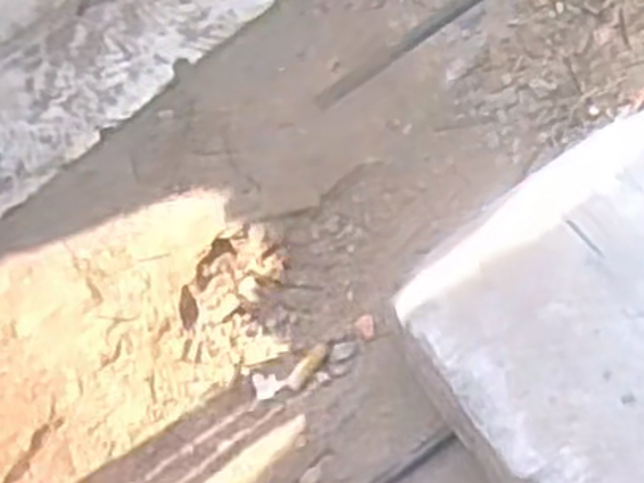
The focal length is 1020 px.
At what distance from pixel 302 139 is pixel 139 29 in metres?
0.137

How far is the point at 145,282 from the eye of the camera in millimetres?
633

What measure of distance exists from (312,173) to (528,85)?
0.543 feet

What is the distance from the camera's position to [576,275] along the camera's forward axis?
20.64 inches

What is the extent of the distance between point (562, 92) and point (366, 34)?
0.141 meters

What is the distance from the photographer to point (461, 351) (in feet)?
1.695

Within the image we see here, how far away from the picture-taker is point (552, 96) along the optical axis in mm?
693

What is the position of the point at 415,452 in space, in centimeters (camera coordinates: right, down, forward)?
(5.5, 12.2, 59.9)

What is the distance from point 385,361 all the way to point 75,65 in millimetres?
277

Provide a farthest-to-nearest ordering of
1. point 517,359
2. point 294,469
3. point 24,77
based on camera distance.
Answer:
point 24,77, point 294,469, point 517,359

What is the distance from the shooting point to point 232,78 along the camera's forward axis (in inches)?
26.82

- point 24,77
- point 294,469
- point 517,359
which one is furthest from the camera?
point 24,77

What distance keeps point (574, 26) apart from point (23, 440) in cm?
44.2

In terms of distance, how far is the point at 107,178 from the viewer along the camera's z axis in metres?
0.657

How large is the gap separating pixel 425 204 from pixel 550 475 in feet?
0.784

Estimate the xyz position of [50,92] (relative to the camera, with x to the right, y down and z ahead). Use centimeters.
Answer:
(-16.8, -9.5, 68.7)

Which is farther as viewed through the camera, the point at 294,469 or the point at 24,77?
the point at 24,77

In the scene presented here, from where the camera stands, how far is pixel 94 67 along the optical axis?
69.2cm

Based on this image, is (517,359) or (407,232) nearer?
(517,359)

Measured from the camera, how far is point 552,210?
0.542m

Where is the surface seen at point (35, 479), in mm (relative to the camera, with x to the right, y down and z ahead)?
(-153, 130, 605)

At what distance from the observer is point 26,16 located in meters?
0.718
